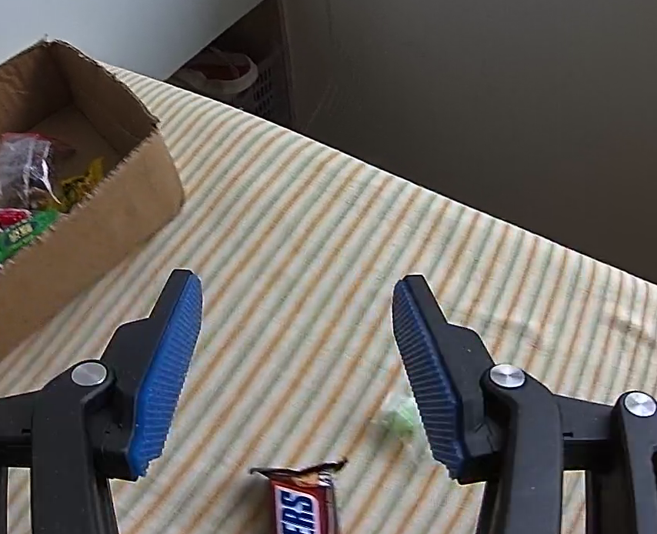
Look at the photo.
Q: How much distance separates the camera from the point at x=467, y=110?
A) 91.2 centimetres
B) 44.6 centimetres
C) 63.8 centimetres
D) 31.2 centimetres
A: C) 63.8 centimetres
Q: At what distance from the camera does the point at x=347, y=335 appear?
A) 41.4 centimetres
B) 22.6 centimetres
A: B) 22.6 centimetres
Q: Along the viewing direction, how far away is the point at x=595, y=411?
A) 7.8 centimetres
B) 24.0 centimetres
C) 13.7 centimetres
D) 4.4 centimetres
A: A) 7.8 centimetres
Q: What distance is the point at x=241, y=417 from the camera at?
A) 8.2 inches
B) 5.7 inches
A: A) 8.2 inches
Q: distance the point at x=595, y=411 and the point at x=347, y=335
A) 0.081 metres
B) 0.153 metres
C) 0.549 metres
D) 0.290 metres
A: B) 0.153 metres
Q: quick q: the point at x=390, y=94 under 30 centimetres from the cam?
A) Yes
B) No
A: B) No
